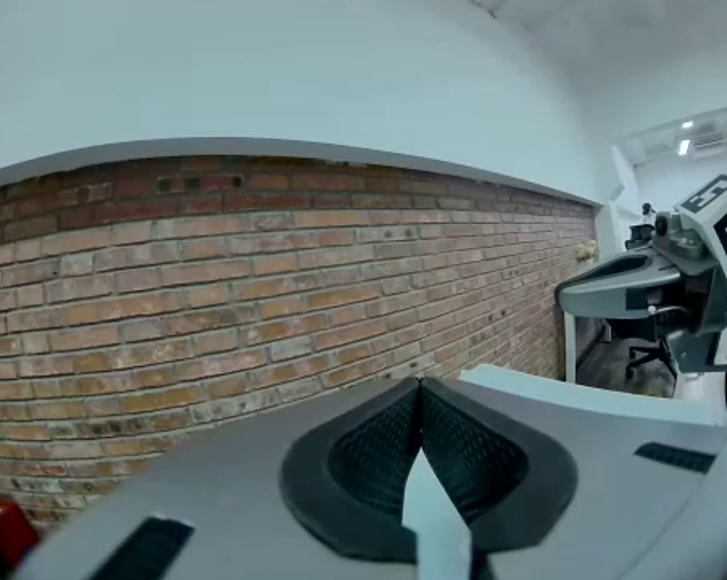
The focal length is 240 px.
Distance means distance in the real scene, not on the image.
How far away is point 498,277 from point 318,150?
0.951 metres

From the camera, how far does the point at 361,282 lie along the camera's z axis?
0.762 meters

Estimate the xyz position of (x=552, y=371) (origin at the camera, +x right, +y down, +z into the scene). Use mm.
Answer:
(1229, 595, 1299)

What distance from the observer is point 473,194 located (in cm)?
96.6

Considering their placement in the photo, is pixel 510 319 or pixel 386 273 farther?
pixel 510 319

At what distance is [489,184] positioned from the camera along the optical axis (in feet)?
3.332

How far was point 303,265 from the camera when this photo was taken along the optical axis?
27.21 inches

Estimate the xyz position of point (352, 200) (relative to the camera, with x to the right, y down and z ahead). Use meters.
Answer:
(-0.042, -0.282, 0.743)

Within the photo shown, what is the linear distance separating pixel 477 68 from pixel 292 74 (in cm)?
95.0

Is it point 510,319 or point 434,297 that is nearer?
point 434,297

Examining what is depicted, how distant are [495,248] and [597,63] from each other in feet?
9.664

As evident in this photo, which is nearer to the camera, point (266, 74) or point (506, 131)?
point (266, 74)

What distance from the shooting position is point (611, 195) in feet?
5.144

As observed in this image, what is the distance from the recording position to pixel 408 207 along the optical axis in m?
0.829

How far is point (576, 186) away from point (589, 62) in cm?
196.2

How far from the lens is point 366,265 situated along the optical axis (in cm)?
76.9

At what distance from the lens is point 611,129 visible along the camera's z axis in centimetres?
134.1

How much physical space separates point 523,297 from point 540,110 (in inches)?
50.78

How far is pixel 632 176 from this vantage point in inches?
111.20

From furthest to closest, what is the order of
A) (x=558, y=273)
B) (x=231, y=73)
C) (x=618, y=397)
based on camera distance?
(x=558, y=273), (x=231, y=73), (x=618, y=397)

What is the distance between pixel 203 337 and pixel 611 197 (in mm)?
3309

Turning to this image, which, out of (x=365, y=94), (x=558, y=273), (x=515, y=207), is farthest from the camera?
(x=558, y=273)

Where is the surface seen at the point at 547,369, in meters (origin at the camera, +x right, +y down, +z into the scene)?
(1.151, 0.559, 1.264)
